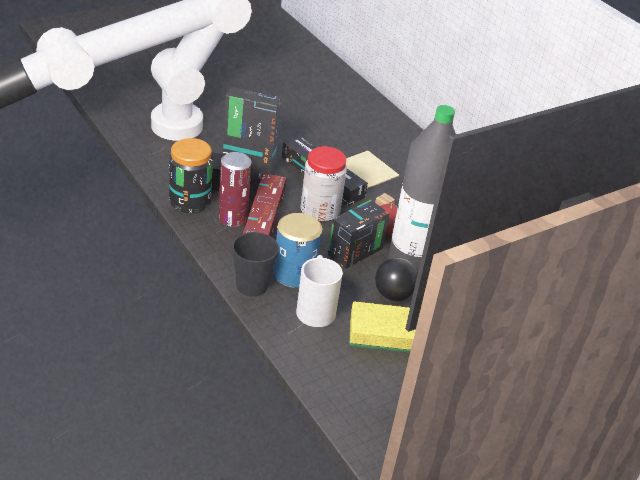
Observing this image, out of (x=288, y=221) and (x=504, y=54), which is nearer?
(x=288, y=221)

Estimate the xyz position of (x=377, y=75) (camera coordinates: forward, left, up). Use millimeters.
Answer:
(2296, -140, 401)

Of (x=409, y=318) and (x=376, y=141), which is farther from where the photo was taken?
(x=376, y=141)

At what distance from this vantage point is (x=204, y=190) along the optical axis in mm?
1697

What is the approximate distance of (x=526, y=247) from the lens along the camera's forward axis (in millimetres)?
1041

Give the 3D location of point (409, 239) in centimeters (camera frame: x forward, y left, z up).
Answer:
(161.6, -15.3, 0.1)

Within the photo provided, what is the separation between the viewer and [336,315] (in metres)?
1.56

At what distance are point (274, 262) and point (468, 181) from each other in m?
0.42

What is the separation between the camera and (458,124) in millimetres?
2079

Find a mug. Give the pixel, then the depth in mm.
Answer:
(317, 296), 1489 mm

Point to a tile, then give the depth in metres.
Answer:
(370, 168), 1.889 metres

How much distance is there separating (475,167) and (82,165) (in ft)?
6.80

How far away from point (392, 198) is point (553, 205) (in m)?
0.45

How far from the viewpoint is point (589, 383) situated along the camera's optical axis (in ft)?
4.49

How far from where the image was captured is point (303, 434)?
7.572ft

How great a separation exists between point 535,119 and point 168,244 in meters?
1.74

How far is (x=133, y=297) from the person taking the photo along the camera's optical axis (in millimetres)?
2612

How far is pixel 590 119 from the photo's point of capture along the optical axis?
1.30 meters

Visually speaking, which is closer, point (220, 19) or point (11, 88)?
point (11, 88)
